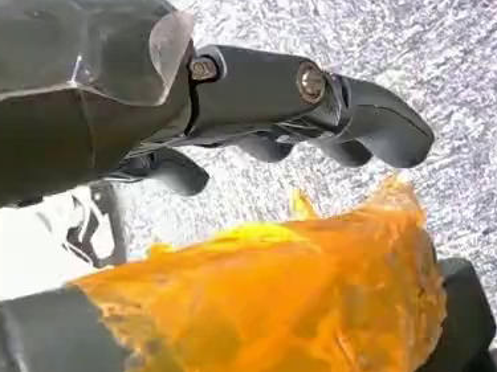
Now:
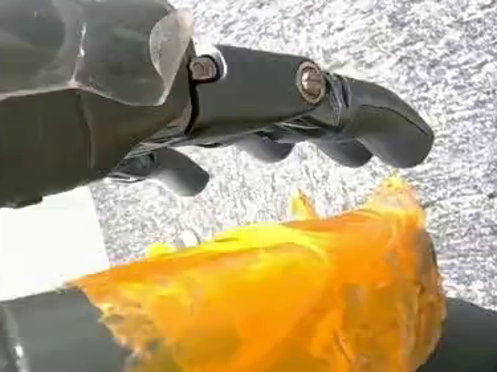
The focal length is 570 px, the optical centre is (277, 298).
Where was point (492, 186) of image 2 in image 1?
[484, 222]
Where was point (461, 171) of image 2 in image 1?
[452, 215]
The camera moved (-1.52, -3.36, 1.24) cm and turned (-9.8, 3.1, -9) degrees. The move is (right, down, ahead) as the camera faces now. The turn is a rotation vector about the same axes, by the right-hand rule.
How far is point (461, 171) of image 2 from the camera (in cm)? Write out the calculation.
Match in image 1: (452, 215)
Lens distortion: small
Without the rotation = (452, 215) rotated by (9.8, -3.1, 9) degrees = (443, 142)
Parallax in y = 142 − 171 = -29 px
Pixels from centre = 142 − 298 = -156 px
Depth = (focal length × move down − pixels from centre × move ahead) ÷ parallax = (570 × (-3.36) − (-156) × 1.24) ÷ (-29) = (-1915.2 − (-193.44)) ÷ (-29) = -1721.76 ÷ (-29) = 59.4 cm
